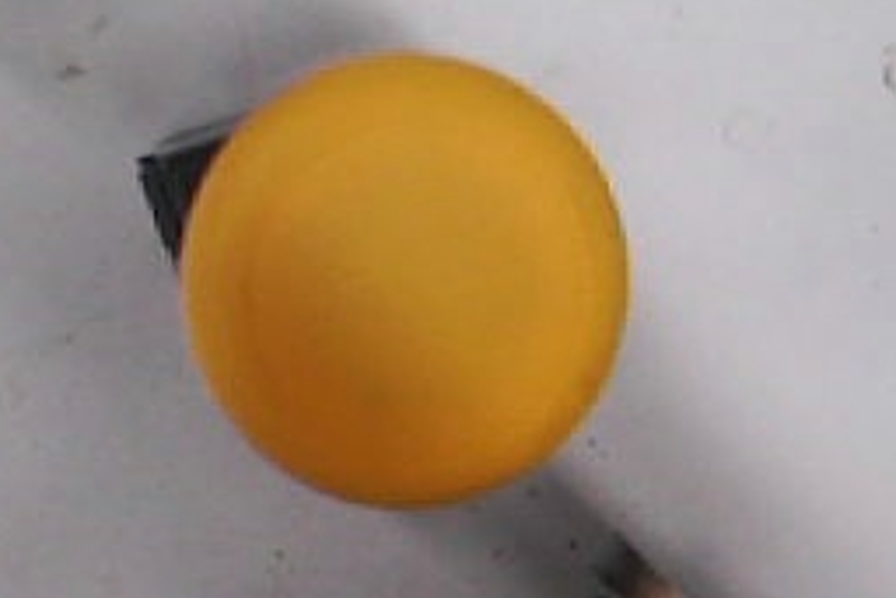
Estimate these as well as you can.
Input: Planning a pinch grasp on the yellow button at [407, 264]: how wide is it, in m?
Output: Around 0.039 m across.
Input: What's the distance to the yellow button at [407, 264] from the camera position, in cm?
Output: Looks like 14.8 cm.
